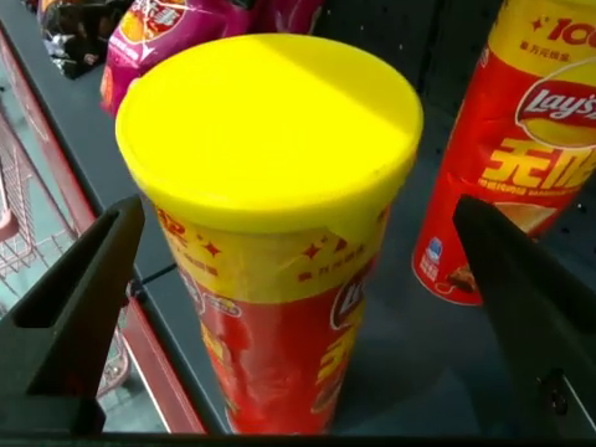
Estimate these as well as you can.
- distance camera the surface at (371, 203)
(Unit: cm) Answer in JSON.
- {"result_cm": 8.2}
- How far into the scene is the surface at (412, 242), counting from the camera (cm)? Answer in JSON.
- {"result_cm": 33.7}
- From where the camera is, is the surface at (86, 185) the more distant one compared to the surface at (446, 36)? Answer in JSON.
- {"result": true}
- Find which of the surface at (235, 278) and the surface at (85, 65) lies farther from the camera. Answer in JSON.
- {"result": "surface at (85, 65)"}
- Tell me if the surface at (376, 360) is beyond 70cm from the camera. Answer in JSON.
- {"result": false}
- What's the straight distance from the surface at (85, 65) over to the surface at (412, 242) (cm)? Answer in JSON.
- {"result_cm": 48.9}
- what's the real distance the surface at (235, 278) to the surface at (376, 360)
(Unit: cm) Answer in JSON.
- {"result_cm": 20.5}
